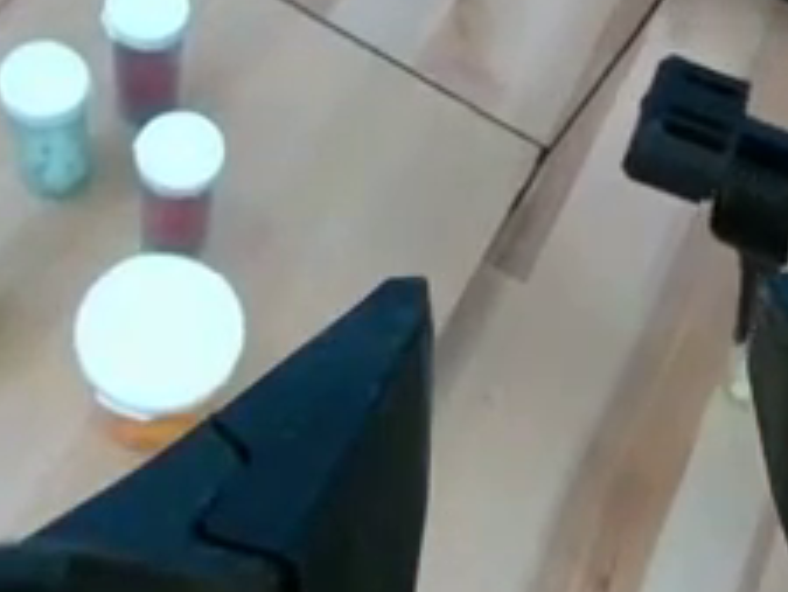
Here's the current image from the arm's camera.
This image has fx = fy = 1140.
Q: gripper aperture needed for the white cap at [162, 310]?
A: approximately 1.8 in
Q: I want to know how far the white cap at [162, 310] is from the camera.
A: approximately 12.4 in
